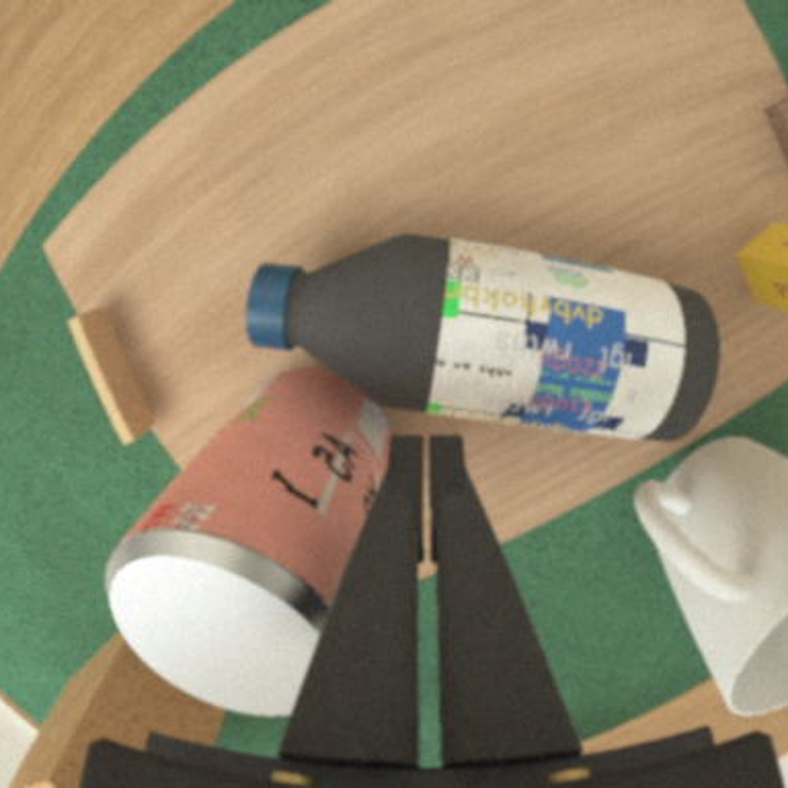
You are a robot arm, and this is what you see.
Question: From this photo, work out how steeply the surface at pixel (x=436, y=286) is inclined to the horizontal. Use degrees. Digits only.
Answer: 34

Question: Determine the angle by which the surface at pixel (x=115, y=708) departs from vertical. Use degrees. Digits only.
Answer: 0

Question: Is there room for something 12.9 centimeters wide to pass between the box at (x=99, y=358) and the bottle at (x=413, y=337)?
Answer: no

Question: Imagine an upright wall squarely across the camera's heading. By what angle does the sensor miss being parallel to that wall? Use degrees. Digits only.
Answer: 69

